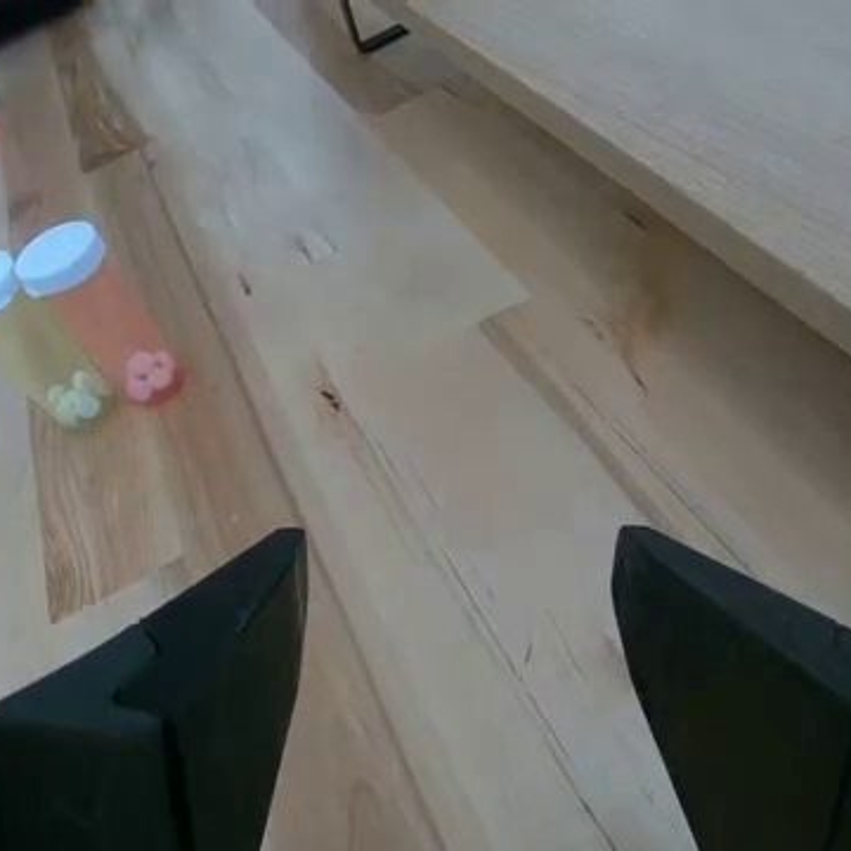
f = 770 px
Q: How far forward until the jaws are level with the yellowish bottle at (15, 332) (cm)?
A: 14.1 cm.
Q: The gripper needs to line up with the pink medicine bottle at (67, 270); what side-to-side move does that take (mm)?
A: 107 mm to the left.
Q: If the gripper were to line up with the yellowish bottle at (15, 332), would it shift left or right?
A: Left.
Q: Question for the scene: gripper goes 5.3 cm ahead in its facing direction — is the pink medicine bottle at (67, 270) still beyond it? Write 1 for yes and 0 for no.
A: 1
